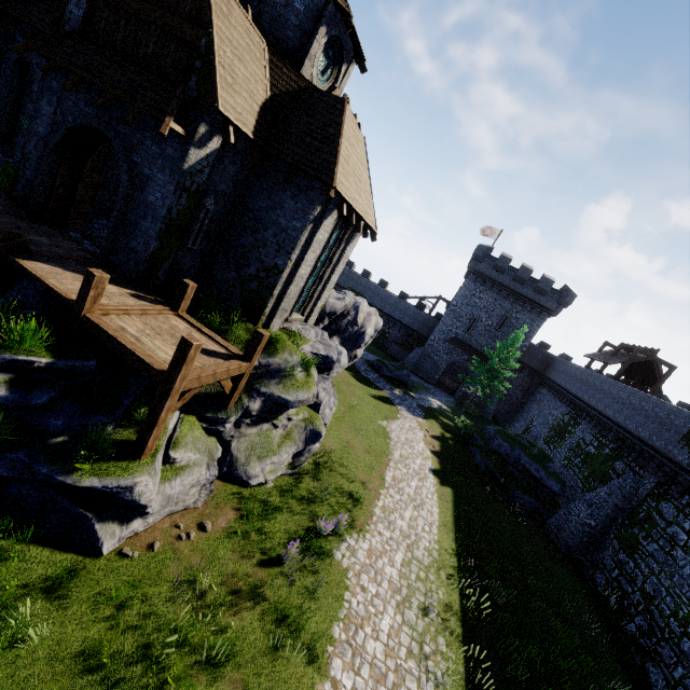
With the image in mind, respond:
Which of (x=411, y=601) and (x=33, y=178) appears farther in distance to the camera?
(x=33, y=178)

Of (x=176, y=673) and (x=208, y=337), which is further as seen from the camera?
(x=208, y=337)

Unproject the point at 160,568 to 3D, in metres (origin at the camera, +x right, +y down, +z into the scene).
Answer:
(-4.27, 5.16, 7.96)

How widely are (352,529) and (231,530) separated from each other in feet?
14.9

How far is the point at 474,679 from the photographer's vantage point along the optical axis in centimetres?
962

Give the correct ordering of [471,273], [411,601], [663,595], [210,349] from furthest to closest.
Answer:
[471,273], [663,595], [411,601], [210,349]

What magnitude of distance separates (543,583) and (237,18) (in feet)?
82.1

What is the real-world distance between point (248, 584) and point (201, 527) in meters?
1.95

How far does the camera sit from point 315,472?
13.9m

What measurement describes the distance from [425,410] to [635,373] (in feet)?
64.6

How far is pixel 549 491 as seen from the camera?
2320cm

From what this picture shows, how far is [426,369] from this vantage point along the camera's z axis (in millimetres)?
43125

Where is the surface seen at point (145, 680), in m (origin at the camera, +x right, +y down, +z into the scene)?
(-3.59, 6.03, 6.19)

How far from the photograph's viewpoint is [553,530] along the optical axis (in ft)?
68.0

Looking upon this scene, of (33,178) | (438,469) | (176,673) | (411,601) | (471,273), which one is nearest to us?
(176,673)

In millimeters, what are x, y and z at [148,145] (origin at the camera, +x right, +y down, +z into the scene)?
(-5913, -6010, 10367)

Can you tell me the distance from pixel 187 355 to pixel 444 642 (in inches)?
436

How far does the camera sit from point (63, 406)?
7676 millimetres

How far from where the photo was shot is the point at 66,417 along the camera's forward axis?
25.0ft

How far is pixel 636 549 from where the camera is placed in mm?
17094

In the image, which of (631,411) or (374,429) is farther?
(631,411)

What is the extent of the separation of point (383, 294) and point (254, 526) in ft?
130

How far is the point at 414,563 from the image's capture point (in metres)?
12.6
